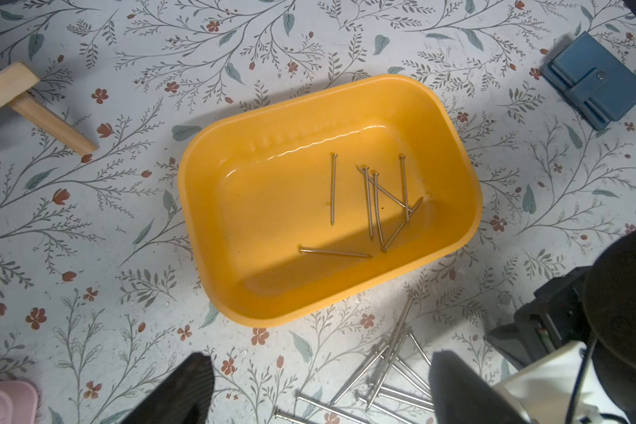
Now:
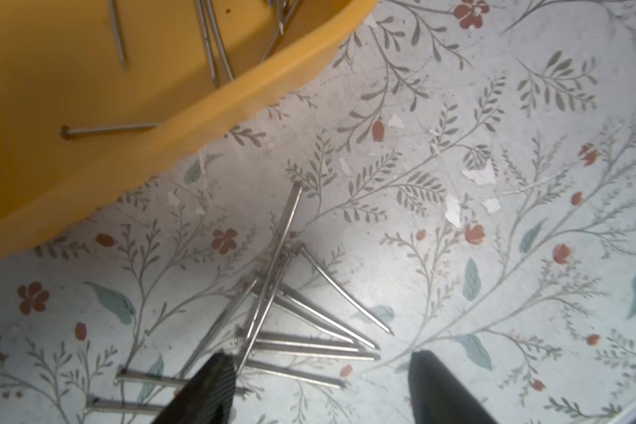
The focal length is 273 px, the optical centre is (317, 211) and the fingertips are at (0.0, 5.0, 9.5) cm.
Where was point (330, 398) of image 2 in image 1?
out of view
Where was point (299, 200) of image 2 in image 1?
[410, 305]
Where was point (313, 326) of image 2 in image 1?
[412, 384]
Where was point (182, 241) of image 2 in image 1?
[345, 317]
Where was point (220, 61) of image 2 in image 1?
[376, 229]
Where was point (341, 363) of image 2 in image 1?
[427, 414]
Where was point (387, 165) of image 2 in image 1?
[457, 293]
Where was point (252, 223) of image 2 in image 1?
[383, 313]
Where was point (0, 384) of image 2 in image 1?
[227, 388]
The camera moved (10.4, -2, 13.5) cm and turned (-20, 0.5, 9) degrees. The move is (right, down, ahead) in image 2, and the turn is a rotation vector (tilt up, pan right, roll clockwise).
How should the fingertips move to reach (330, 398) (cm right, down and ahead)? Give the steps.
In image 1: out of view, so can't triangulate
Estimated depth ≈ 15.8 cm
Right of the camera ≈ 0.7 cm
Down from the camera ≈ 10.2 cm
From the fingertips = (right, down, depth) - fingertips = (0.7, 10.2, 15.8) - (0.0, 5.0, 9.5) = (0.7, 5.2, 6.3) cm
Would closing now pinch that exact spot? no
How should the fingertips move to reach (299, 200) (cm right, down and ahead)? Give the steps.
In image 1: (410, 305)
Lens distortion: small
Corrected for the turn = (410, 305) rotated by (20, -0.5, -9) degrees = (409, 192)
Shift in x = 409 - 299 = 110 px
Pixels from centre = 409 - 317 = 92 px
Depth = (focal length * move right - pixels from centre * move ahead) / shift = (273 * 10.4 - 92 * 13.5) / 110 = (2839.2 - 1242) / 110 = 1597.2 / 110 = 14.5 cm
Right of the camera = (x - centre x) * depth / focal length = (299 - 317) * 14.5 / 273 = -1.0 cm
Down from the camera = (y - centre y) * depth / focal length = (200 - 211) * 14.5 / 273 = -0.6 cm
From the fingertips = (right, down, depth) - fingertips = (-1.0, -0.6, 14.5) - (0.0, 5.0, 9.5) = (-1.0, -5.6, 5.0) cm
Would closing now pinch that exact spot? no
